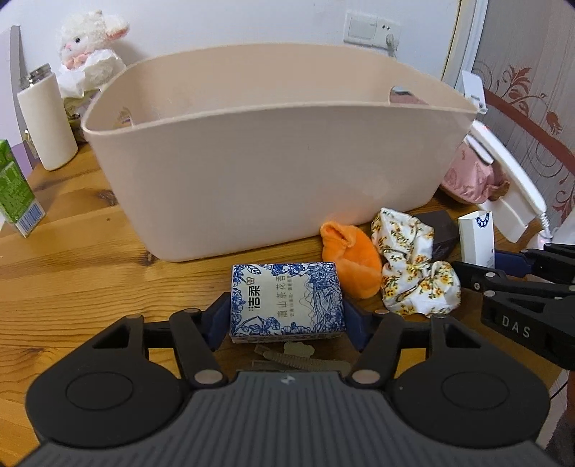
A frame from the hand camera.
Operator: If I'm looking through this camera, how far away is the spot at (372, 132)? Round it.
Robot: about 14 centimetres
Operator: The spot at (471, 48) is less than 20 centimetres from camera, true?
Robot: no
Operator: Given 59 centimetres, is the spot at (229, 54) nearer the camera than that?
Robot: yes
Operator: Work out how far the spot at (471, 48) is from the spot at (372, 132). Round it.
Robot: about 87 centimetres
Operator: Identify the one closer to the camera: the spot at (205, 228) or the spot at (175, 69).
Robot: the spot at (205, 228)
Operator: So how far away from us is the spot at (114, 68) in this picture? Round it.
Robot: about 35 centimetres
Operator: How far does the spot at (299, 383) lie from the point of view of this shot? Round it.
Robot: about 6 centimetres
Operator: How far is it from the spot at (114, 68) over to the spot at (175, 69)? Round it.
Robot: about 27 centimetres
